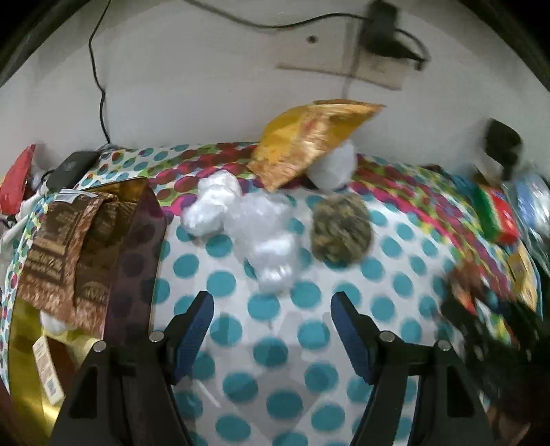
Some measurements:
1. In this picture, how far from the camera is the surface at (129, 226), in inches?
It's 5 inches away.
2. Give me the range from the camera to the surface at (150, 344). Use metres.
Roughly 0.06 metres from the viewpoint.
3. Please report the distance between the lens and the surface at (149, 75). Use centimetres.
Its depth is about 20 centimetres.
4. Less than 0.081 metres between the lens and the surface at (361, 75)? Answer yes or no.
no
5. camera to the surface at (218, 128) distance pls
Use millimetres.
The surface at (218, 128) sits about 277 millimetres away.
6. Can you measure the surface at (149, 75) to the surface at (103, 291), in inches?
Just about 11 inches.
